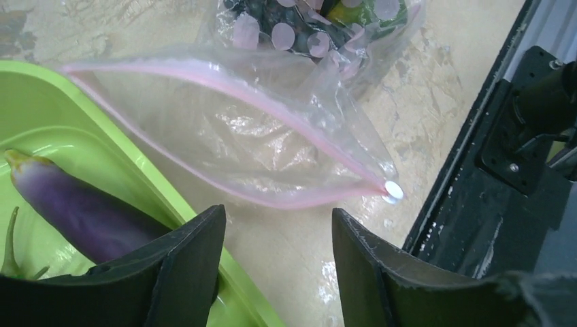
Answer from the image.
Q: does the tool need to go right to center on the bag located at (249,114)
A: No
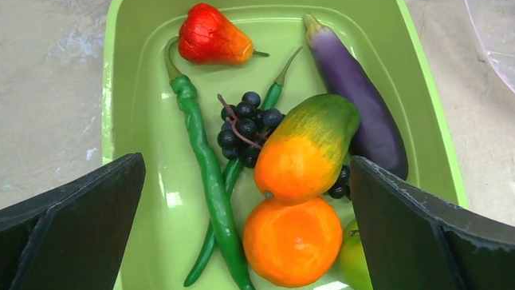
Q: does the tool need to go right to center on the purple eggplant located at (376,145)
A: Yes
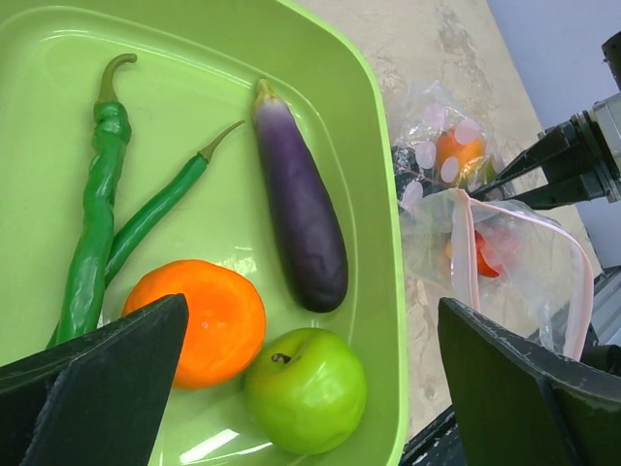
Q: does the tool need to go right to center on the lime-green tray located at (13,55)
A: No
